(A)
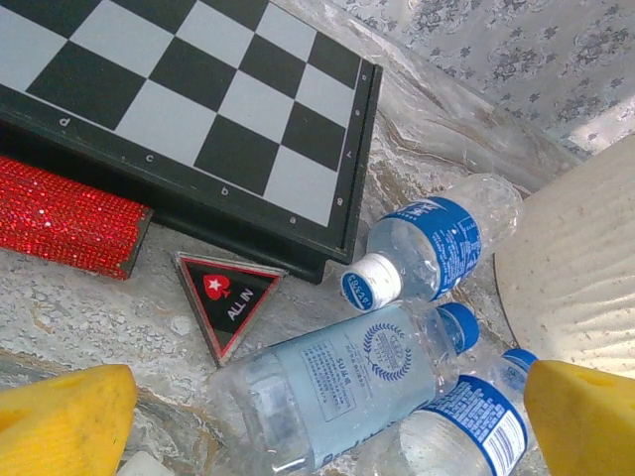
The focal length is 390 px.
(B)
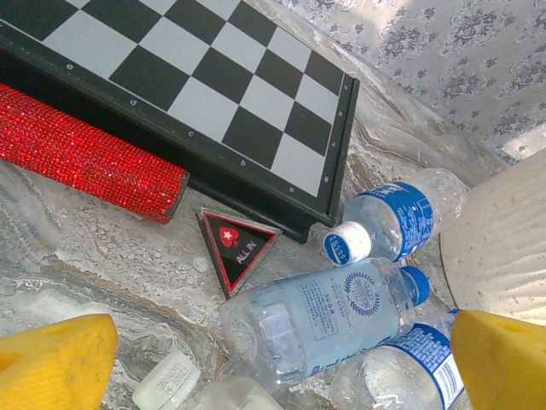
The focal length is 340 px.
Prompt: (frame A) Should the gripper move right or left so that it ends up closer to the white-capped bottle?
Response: right

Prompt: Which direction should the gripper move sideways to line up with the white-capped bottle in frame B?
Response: right

